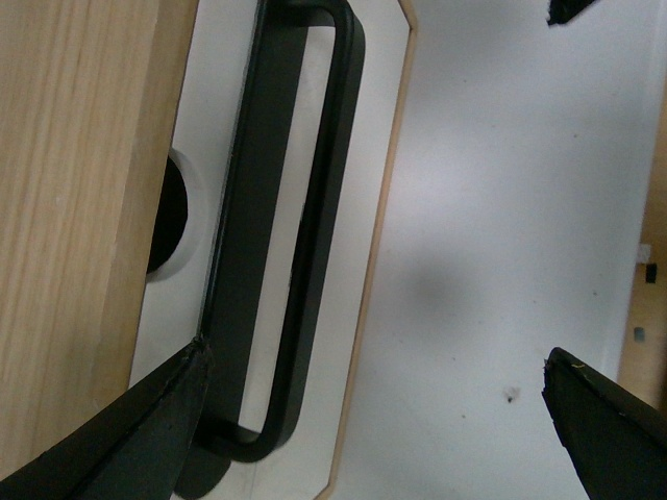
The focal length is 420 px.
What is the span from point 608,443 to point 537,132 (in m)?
0.229

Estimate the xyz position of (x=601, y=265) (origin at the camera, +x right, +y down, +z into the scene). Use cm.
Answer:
(15.8, 0.5, 24.3)

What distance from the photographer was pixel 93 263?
0.364ft

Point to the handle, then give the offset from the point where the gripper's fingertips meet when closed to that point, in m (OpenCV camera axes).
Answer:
(314, 260), offset (-0.016, -0.020, 0.045)

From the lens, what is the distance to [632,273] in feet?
0.779

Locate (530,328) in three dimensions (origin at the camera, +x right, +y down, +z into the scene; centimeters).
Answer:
(12.2, 4.5, 25.6)

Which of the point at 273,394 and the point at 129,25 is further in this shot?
the point at 273,394

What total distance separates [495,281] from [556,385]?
0.586 feet

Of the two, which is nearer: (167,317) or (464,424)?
(167,317)

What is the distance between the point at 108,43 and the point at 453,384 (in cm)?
25.7

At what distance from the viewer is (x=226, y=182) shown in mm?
145

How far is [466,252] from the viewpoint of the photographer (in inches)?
10.83

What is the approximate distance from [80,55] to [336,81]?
3.13 inches

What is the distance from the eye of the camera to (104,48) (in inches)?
4.55

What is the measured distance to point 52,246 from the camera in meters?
0.117

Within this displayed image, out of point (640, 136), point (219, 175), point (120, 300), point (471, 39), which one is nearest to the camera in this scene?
point (120, 300)

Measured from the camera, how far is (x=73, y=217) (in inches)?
4.53

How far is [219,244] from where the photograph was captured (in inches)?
5.68
